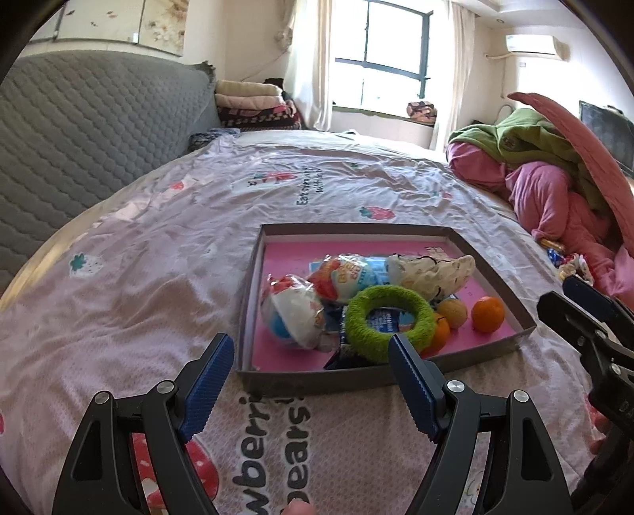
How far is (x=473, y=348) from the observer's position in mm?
166

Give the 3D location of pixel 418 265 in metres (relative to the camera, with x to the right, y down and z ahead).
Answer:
(0.106, -0.006, 0.232)

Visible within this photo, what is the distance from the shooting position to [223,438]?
0.420 feet

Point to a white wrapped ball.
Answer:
[293,313]

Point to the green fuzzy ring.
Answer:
(390, 319)

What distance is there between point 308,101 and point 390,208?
88.38 inches

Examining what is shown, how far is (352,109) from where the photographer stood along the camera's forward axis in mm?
2293

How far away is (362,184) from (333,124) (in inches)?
91.84

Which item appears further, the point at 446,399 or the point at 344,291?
the point at 344,291

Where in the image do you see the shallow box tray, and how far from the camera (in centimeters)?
(481,288), 27.2 centimeters

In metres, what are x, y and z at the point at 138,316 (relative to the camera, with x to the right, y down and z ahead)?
(-0.190, 0.048, 0.213)

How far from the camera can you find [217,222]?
370mm

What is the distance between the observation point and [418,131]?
2.415m

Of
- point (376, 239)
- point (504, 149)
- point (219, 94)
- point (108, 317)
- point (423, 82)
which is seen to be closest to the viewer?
point (108, 317)

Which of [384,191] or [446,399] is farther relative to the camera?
[384,191]

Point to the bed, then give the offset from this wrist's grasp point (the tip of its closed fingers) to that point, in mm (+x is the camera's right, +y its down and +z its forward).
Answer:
(167, 258), offset (-194, -53, 153)

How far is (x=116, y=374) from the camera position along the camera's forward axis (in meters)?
0.149

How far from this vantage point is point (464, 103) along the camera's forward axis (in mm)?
2009

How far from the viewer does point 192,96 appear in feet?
3.251

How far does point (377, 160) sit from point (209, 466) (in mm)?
885

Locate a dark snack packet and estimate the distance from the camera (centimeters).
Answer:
(343,351), 17.5 centimeters

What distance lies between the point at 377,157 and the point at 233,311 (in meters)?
0.761
